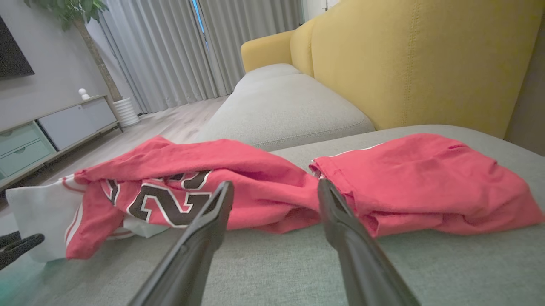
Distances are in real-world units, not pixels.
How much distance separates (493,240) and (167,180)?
30.5cm

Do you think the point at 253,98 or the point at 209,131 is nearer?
the point at 209,131

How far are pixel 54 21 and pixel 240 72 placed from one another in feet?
7.52

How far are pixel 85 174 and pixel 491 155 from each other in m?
0.50

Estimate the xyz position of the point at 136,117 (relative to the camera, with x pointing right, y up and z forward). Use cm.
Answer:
(-193.6, 75.4, 294.0)

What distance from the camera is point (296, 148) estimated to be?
406 mm

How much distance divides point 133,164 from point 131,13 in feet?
12.98

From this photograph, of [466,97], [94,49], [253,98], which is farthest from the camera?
[94,49]

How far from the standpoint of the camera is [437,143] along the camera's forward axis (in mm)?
252

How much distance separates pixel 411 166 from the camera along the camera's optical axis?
0.694 ft

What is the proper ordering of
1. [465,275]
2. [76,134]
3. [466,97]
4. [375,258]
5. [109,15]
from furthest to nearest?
[109,15] → [76,134] → [466,97] → [465,275] → [375,258]

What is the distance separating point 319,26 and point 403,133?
1.02 metres

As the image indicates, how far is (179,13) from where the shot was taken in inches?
115.28

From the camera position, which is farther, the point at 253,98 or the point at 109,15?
the point at 109,15

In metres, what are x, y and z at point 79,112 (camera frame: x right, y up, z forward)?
(-1.980, 0.594, 2.082)

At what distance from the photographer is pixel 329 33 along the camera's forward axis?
0.92 metres

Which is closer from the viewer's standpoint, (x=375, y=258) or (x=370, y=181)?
(x=375, y=258)

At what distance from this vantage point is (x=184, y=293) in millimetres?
60

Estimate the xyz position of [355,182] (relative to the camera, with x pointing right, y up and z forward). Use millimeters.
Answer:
(82, -12, 210)

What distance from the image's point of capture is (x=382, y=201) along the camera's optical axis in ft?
0.57

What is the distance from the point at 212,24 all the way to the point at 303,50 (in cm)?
220.2

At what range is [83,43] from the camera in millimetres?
2627

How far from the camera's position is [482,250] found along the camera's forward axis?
16.1 cm
